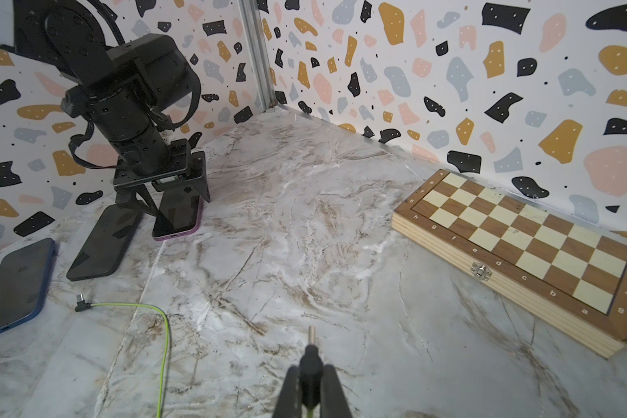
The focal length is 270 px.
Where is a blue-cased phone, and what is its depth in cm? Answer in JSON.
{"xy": [15, 286], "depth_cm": 38.8}
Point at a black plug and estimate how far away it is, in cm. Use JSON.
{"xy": [310, 360], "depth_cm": 9.2}
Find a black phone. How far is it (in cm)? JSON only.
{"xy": [104, 243], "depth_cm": 42.5}
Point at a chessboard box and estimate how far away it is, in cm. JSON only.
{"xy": [518, 251], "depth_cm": 30.6}
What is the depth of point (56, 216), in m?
0.559
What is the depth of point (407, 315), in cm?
30.2
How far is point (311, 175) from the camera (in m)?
0.494
